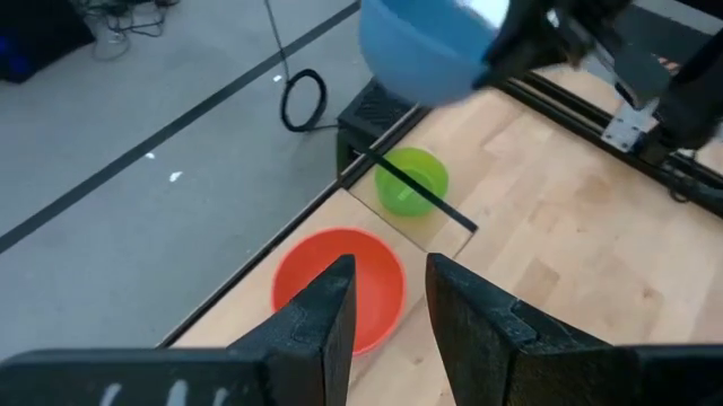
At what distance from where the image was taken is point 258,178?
5.205 feet

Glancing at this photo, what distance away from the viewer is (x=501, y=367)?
0.203 ft

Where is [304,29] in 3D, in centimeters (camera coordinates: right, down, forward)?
(-33.8, -99.8, 205.0)

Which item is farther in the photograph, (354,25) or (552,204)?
(354,25)

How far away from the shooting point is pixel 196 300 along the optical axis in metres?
1.34

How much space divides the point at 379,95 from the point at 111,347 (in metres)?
1.24

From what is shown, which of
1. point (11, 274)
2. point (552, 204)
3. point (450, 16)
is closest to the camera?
point (450, 16)

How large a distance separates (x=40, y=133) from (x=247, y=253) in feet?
3.78

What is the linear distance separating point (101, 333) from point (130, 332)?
0.329ft

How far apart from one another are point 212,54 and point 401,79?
1.94 m

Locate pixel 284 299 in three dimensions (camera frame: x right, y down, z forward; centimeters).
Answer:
(-9.6, 11.0, 43.5)

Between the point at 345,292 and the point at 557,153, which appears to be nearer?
the point at 345,292

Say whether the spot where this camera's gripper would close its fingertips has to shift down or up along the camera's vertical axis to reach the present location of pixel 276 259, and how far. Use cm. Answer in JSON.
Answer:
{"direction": "down", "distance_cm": 5.5}

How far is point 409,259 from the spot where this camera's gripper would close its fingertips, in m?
0.41

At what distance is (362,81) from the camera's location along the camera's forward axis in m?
1.88

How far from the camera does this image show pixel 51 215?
4.789ft

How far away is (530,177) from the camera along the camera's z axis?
65.6 cm

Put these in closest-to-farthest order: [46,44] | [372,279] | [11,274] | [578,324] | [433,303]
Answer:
[433,303], [372,279], [578,324], [11,274], [46,44]

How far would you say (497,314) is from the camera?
6.7cm

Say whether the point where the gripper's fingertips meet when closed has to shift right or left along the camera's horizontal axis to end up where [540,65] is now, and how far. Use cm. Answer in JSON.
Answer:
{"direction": "right", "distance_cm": 12.8}

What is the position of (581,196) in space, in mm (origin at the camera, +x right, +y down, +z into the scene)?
(383, -18, 643)

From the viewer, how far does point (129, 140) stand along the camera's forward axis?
1.65m

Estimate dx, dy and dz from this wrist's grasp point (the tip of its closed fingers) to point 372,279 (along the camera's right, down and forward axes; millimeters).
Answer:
(-1, 70, 341)

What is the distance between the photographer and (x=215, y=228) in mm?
1473

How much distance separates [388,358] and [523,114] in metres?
0.54

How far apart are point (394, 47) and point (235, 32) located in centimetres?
205.2
